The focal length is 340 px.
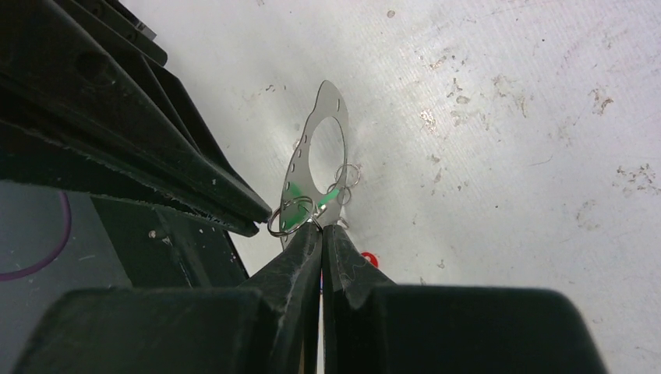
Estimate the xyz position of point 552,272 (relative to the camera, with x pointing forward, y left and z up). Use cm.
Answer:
(28.4, -19.0, -7.3)

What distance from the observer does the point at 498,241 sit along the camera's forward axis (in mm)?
292

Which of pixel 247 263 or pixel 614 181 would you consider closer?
pixel 614 181

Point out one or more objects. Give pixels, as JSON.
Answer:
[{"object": "keyring", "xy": [293, 216]}, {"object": "green-tagged key", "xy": [327, 199]}]

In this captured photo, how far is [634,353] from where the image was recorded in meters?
0.275

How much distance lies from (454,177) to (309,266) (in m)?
0.239

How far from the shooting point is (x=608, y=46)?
10.45 inches

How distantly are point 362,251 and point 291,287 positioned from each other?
25.1 cm

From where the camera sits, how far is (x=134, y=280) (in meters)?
0.377

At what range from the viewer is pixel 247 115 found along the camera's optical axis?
33.7 centimetres

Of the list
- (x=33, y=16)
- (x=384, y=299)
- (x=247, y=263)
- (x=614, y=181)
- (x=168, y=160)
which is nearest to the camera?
(x=384, y=299)

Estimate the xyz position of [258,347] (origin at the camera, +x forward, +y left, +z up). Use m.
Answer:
(0.039, 0.008, -0.018)

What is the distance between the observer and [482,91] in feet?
0.944

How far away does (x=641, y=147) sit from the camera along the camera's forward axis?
0.265 m

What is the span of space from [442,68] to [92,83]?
0.893 ft

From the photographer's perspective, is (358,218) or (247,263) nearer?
(358,218)

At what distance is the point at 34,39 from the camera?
3.03 inches

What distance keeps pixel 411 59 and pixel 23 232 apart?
49.1 centimetres
